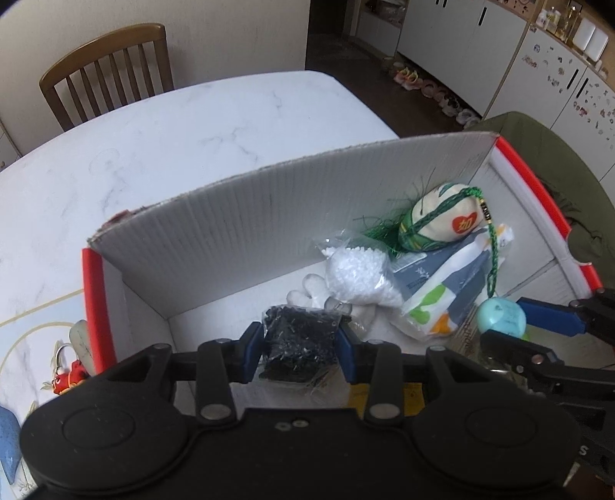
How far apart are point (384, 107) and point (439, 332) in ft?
5.963

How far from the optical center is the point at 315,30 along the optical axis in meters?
2.115

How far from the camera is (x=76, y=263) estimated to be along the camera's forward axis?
0.682ft

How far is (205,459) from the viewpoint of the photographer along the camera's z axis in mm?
44

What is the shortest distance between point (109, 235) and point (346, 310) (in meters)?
0.139

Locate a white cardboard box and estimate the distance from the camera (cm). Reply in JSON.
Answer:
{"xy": [215, 215], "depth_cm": 13.1}

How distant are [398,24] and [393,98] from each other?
76.7 cm

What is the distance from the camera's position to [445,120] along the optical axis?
161.2cm

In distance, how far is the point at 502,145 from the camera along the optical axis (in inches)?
6.39

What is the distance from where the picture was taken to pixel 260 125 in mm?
299

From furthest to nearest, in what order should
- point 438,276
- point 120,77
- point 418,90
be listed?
point 418,90 > point 120,77 > point 438,276

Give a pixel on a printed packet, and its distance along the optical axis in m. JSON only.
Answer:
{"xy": [442, 300], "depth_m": 0.156}

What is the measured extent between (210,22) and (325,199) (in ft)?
3.290

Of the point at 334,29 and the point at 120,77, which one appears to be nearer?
the point at 120,77

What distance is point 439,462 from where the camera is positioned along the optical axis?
0.040 meters

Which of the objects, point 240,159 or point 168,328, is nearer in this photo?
point 168,328

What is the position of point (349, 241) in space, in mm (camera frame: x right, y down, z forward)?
(33, -14, 193)

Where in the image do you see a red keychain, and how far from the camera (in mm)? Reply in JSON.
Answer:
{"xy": [69, 375], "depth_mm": 153}

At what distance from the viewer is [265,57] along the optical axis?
2.966 feet

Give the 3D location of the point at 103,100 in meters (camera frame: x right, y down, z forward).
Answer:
(-0.670, -0.546, 0.683)
